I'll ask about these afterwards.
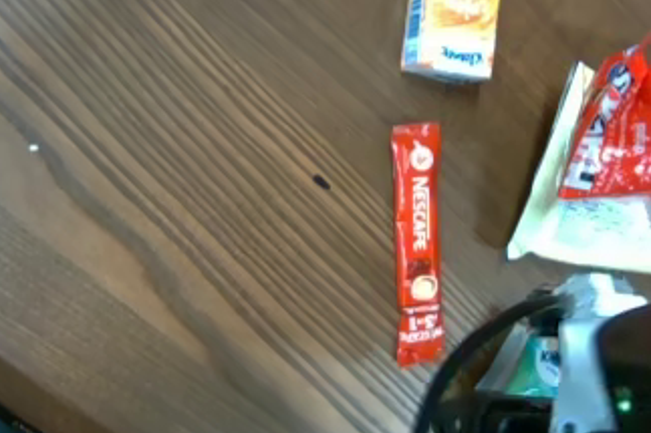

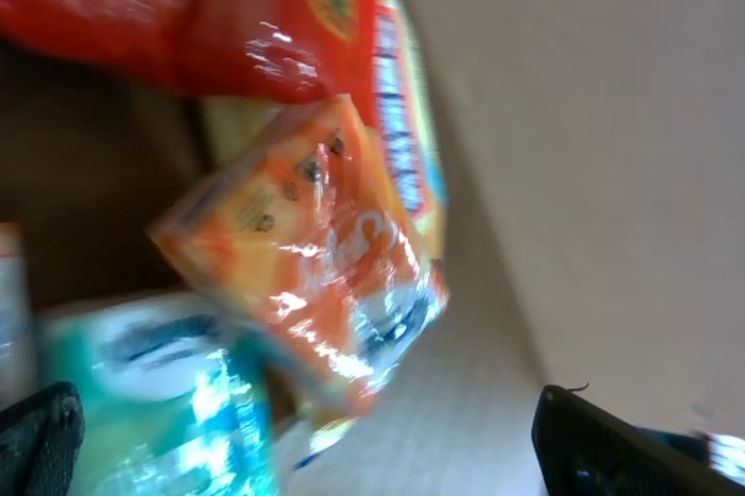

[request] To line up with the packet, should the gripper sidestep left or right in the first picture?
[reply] right
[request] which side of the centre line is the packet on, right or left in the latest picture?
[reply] left
